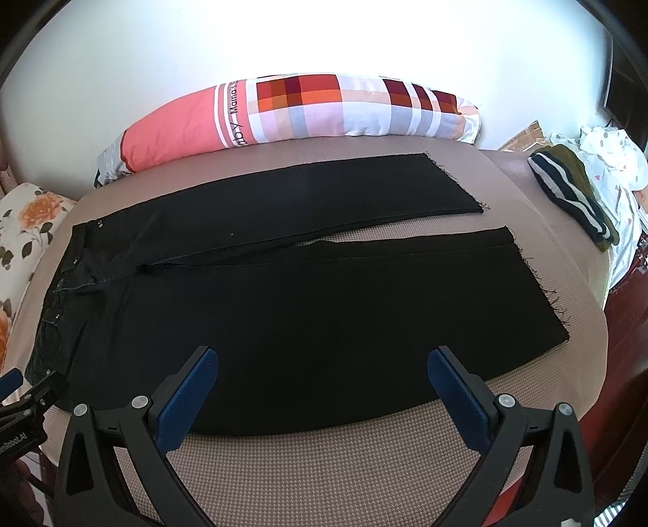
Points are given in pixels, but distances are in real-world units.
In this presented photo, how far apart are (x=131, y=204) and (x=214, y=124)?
24.5 cm

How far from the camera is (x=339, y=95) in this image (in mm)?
409

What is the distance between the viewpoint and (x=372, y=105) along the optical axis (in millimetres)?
423

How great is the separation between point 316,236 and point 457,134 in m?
0.511

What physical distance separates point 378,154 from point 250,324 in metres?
0.399

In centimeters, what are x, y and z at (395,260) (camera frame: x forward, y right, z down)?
(26.7, 8.0, -1.6)

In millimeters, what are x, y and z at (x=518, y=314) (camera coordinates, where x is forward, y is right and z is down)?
(214, 220, 45)

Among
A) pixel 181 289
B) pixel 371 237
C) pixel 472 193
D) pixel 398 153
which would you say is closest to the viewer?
pixel 181 289

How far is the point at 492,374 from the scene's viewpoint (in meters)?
0.178

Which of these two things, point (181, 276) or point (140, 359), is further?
point (181, 276)

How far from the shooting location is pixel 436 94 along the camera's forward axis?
43.8 centimetres

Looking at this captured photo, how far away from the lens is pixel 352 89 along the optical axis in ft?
1.332

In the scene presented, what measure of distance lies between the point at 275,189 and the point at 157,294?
0.762ft

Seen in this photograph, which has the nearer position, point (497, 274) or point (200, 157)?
point (497, 274)

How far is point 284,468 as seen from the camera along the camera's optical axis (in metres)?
0.144

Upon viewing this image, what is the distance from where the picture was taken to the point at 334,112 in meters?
0.433

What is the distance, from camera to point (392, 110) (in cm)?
43.4

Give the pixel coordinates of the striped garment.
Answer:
(571, 195)
